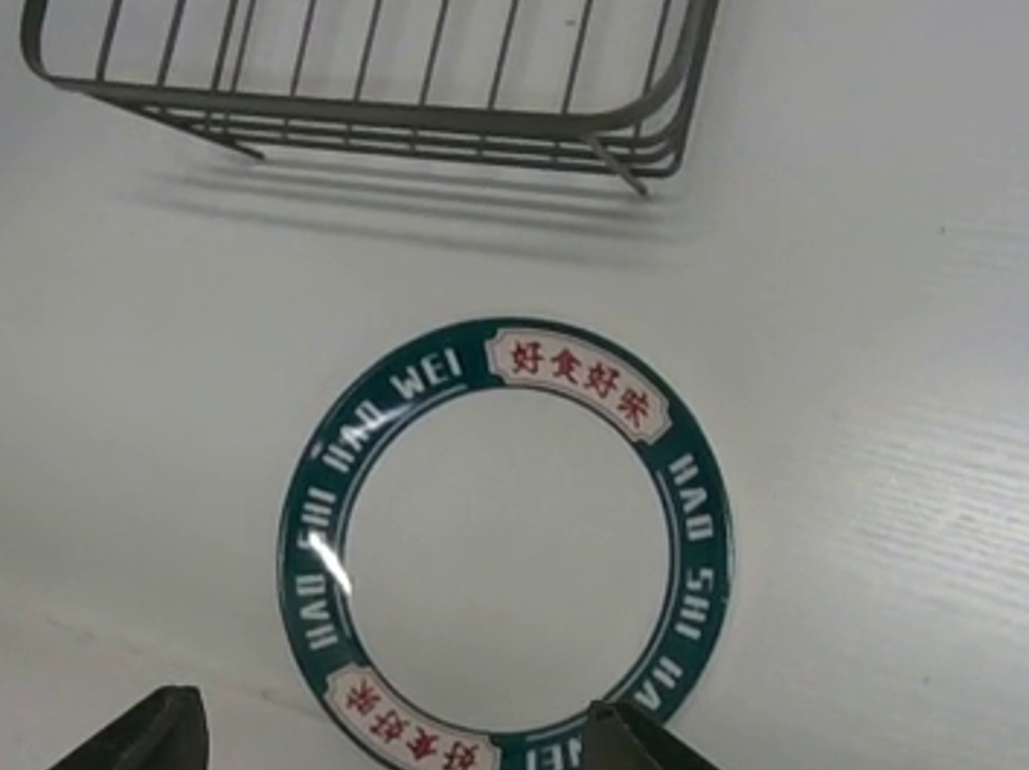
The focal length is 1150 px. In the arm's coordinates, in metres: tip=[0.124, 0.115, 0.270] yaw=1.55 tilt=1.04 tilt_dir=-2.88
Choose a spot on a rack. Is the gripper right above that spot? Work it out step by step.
Rack: at (478, 1)
Spot straight below the gripper: (737, 699)
Error right in the image ≈ -0.089 m
Error up in the image ≈ 0.281 m
Image right, in the arm's axes = (cos(yaw), sin(yaw)) = (cos(1.55), sin(1.55)) = (0.021, 1.000)
Image up, in the arm's axes = (-sin(yaw), cos(yaw)) = (-1.000, 0.021)
Move = error right * image right + error up * image up = -0.089 * (0.021, 1.000) + 0.281 * (-1.000, 0.021) = (-0.283, -0.083) m
Target = tip + move = (0.124, 0.115) + (-0.283, -0.083) = (-0.159, 0.032) m
Distance to move = sqrt((-0.283)^2 + (-0.083)^2) = 0.295 m
Lined up (within 0.02 m)? 0.295 >= 0.02, so no
